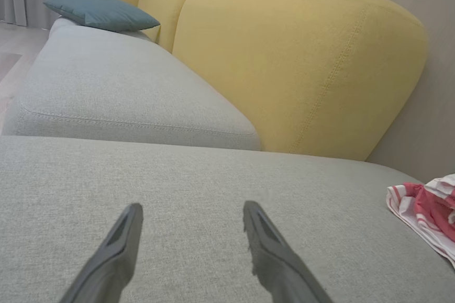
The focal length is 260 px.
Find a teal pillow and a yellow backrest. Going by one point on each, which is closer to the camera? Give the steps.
Teal pillow: at (101, 12), depth ≈ 130.2 cm
Yellow backrest: at (310, 54), depth ≈ 56.2 cm
Comparison: 56.2 < 130.2
Closer to the camera: yellow backrest
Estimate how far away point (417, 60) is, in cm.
56.2
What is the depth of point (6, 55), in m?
1.76
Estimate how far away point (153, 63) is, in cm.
84.8
